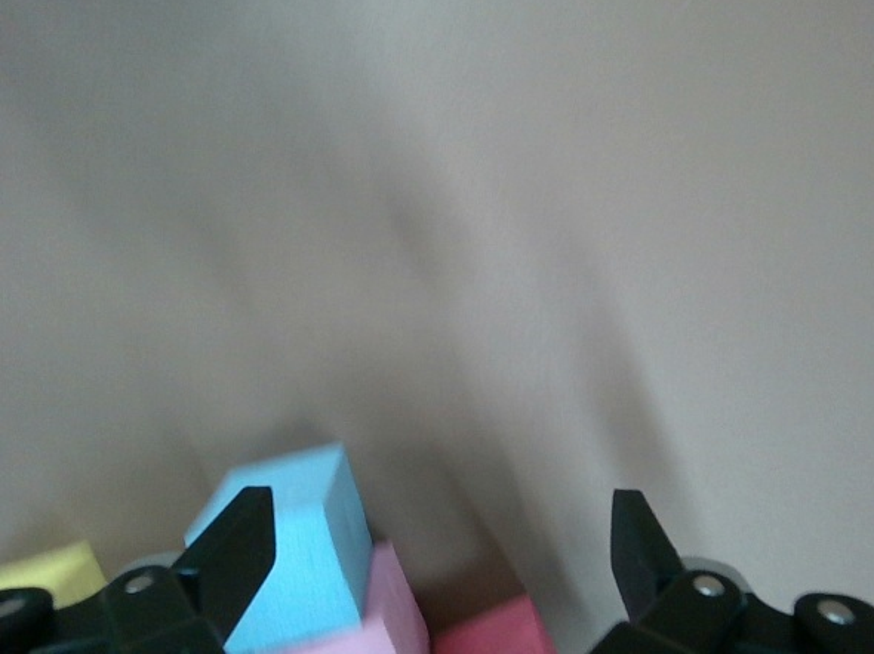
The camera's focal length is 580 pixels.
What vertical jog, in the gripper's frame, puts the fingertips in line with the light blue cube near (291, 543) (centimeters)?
The gripper should go 4.0 centimeters down.

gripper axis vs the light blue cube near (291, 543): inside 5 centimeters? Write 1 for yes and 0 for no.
0

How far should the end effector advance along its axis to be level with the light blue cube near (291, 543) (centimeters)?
Around 6.2 centimeters to go.

